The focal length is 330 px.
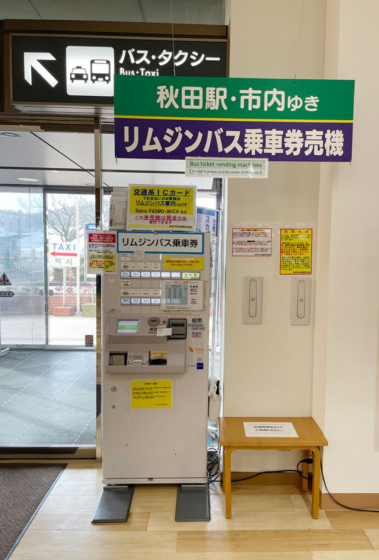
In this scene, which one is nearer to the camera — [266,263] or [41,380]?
[266,263]

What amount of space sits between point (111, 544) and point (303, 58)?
11.5ft

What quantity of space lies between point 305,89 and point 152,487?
114 inches

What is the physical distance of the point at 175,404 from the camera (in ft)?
7.79

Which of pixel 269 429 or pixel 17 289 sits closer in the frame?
pixel 269 429

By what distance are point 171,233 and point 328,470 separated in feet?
6.54

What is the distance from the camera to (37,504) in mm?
2328

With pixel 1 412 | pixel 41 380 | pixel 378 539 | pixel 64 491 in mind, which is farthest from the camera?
pixel 41 380

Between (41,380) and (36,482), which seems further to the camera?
(41,380)

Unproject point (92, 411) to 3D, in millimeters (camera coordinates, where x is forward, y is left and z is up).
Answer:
(3588, 1064, -1441)

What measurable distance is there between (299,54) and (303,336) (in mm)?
2091

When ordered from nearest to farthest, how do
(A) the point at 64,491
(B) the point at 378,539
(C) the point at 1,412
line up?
(B) the point at 378,539, (A) the point at 64,491, (C) the point at 1,412

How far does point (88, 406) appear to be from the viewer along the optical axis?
144 inches

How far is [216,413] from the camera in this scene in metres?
2.46

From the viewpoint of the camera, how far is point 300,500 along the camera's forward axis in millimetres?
2414

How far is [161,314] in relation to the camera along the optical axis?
7.60ft

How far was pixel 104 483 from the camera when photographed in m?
2.43

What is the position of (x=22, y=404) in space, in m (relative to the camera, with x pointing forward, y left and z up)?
(3.68, 1.88, -1.40)

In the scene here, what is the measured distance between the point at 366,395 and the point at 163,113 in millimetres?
2264

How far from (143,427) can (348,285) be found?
1.76 meters

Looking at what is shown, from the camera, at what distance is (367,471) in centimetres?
229

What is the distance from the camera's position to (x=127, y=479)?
7.91 ft

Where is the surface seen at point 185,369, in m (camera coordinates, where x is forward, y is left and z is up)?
(2.36, 0.03, -0.65)
